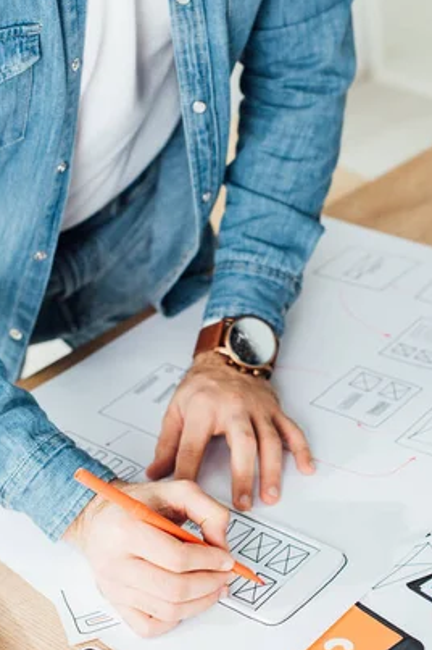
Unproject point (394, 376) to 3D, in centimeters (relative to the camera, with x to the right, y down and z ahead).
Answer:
(19, 6, 121)

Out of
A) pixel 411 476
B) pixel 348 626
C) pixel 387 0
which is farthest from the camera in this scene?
pixel 387 0

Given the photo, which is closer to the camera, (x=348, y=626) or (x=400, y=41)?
(x=348, y=626)

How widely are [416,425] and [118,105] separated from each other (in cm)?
50

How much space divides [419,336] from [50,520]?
1.63 feet

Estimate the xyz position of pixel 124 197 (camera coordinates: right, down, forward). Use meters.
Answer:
(-0.12, -0.17, 1.52)

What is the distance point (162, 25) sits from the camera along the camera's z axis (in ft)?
4.16

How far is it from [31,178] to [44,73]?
0.13 m

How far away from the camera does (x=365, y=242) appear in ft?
4.90

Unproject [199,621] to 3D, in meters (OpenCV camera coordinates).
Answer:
(-0.01, 0.25, 0.93)

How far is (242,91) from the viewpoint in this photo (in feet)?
4.82

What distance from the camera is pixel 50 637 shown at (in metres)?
0.93

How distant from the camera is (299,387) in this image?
1218 mm

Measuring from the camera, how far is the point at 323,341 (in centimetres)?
130

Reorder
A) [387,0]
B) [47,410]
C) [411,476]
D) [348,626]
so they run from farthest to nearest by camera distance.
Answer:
[387,0], [47,410], [411,476], [348,626]

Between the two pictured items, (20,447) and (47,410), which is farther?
(47,410)

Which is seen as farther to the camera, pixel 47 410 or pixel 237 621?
pixel 47 410

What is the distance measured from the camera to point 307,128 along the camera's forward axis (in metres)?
1.41

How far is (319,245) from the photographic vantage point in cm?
151

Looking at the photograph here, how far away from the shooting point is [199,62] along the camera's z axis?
1274 millimetres

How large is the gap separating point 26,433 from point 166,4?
1.70 ft

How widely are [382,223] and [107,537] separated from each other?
746 mm

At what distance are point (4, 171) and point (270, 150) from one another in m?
0.35
